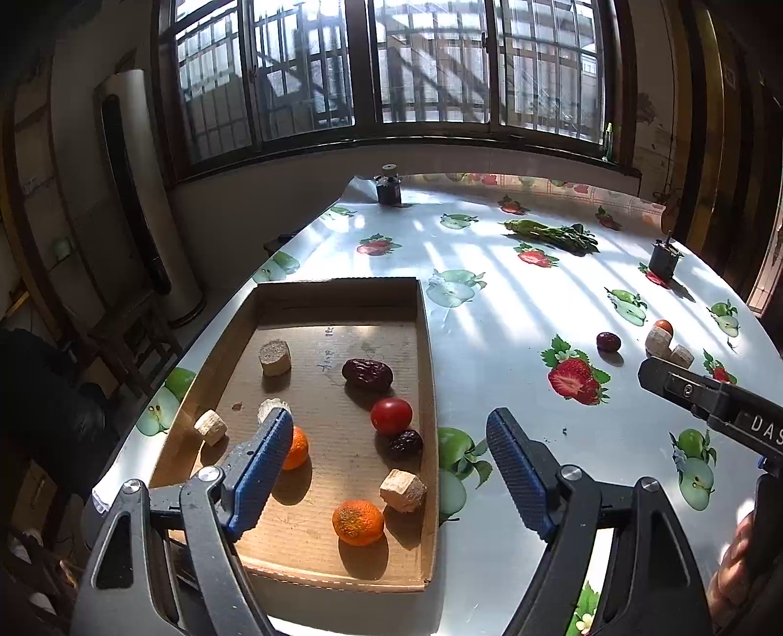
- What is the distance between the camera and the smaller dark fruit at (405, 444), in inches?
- 8.1 in
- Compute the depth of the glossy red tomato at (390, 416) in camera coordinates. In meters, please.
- 0.215 m
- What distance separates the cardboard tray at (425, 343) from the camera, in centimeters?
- 27.0 cm
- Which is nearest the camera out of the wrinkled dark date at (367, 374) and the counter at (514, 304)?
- The wrinkled dark date
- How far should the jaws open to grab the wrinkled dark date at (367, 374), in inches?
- 1.2 in
